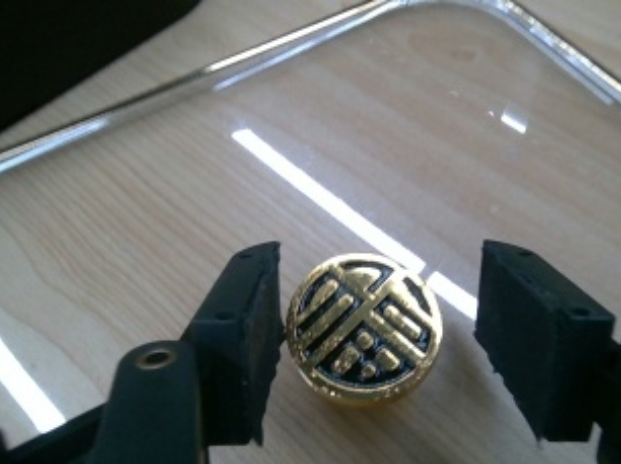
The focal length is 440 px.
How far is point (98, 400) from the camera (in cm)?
11.7
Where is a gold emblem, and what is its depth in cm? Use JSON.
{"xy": [362, 319], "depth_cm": 9.4}
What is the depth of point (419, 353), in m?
0.089
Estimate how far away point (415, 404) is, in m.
0.111
